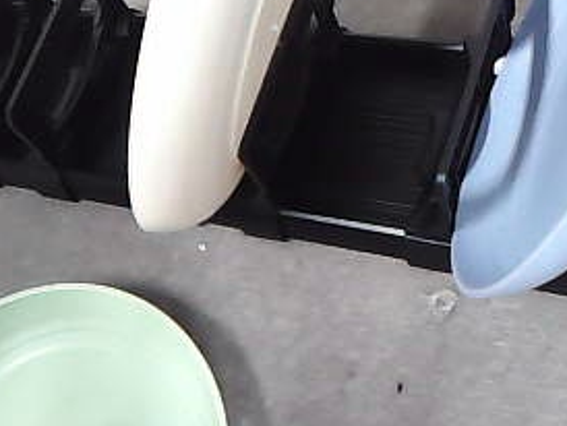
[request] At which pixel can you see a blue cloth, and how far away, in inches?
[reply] not found
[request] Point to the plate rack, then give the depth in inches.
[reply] (361, 131), 18.6 inches
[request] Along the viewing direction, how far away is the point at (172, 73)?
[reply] about 12.4 inches
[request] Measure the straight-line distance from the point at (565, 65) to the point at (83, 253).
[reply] about 10.4 inches
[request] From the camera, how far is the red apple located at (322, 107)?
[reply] not in view
